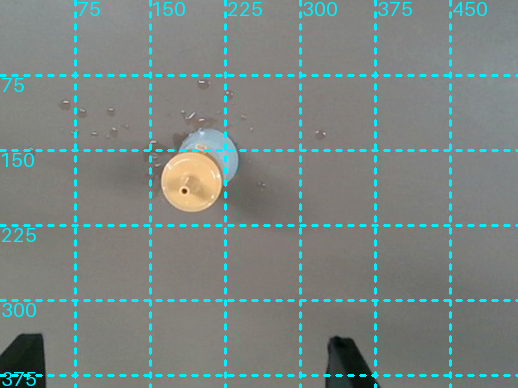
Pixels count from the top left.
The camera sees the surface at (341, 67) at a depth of 55.0 cm.
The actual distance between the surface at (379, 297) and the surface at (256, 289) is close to 14.9 cm.
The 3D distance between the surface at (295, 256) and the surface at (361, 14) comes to 28.9 cm.
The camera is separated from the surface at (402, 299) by 60.5 cm.
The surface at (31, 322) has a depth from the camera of 61.9 cm.
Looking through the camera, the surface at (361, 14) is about 53.7 cm away.
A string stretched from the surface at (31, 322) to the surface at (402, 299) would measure 47.2 cm.
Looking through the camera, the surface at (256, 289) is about 60.5 cm away.
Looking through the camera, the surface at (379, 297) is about 60.5 cm away.
